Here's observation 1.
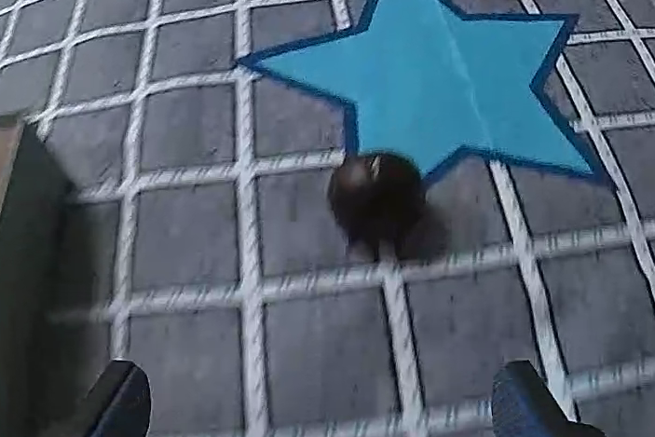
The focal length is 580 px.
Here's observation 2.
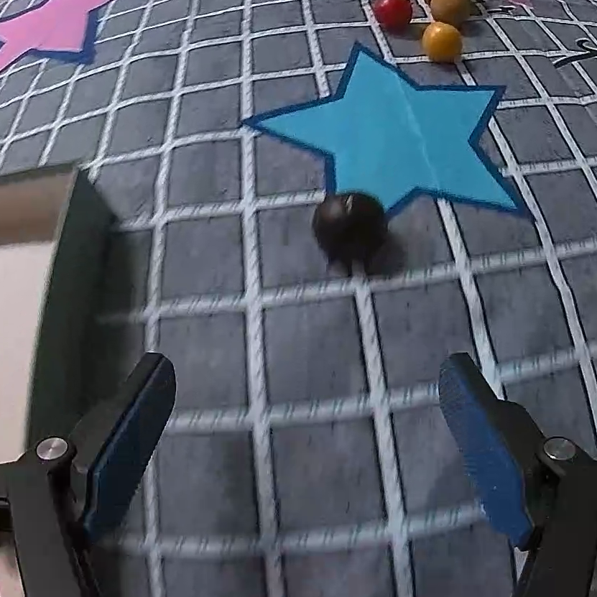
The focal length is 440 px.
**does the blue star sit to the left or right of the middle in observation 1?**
right

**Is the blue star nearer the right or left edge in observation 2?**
right

